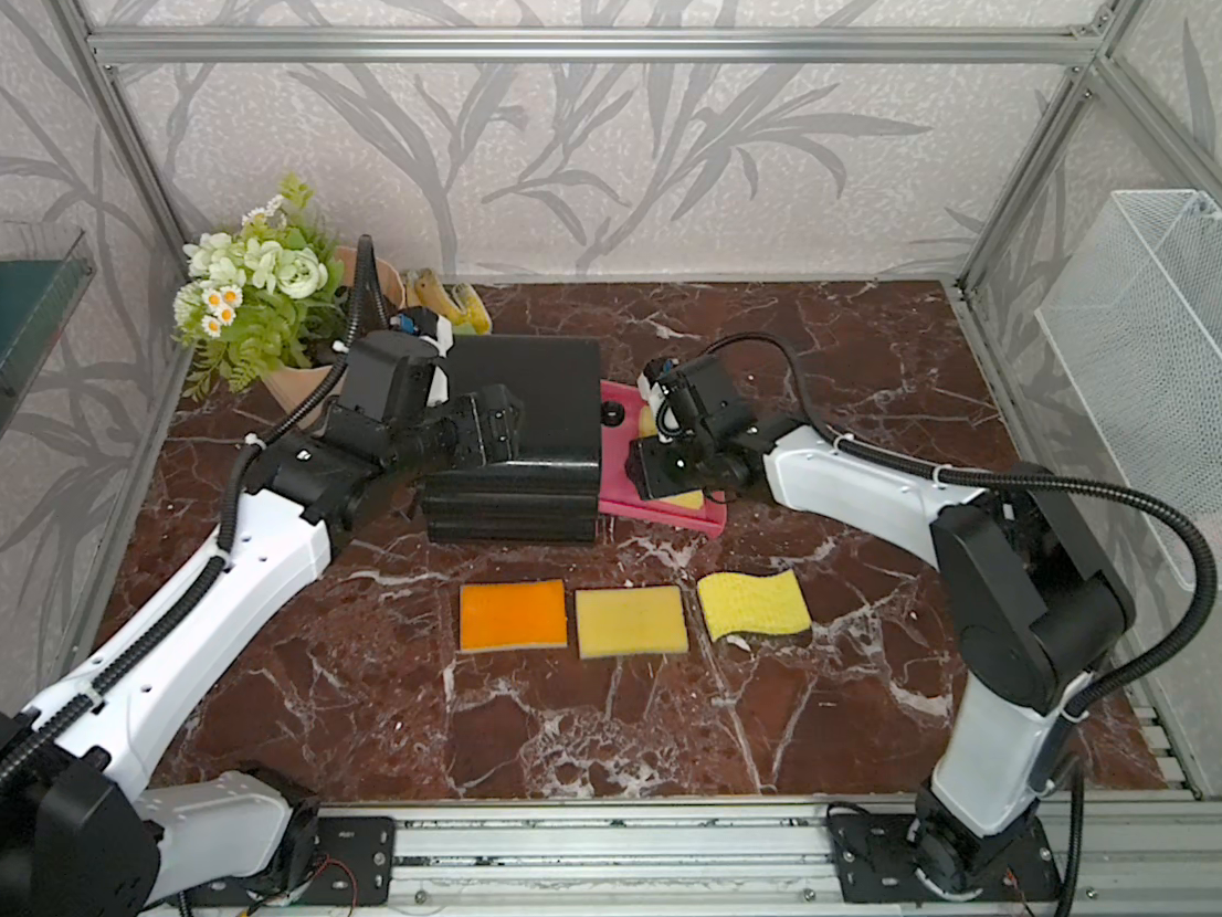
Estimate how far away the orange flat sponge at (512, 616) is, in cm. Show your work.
Physical size ≈ 11.4 cm
Endpoints: (460, 618), (564, 613)
Size in the image = √((564 − 460)² + (618 − 613)²) = 104 px
Focal length ≈ 810 px
Distance from the camera = focal length × physical size ÷ size in the image = 810 × 11.4 ÷ 104 = 88.8 cm
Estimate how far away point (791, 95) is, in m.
1.045
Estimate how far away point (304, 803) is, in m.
0.658
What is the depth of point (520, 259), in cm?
125.1
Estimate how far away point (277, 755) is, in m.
0.825
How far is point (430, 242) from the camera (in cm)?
121.8
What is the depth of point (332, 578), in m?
0.934
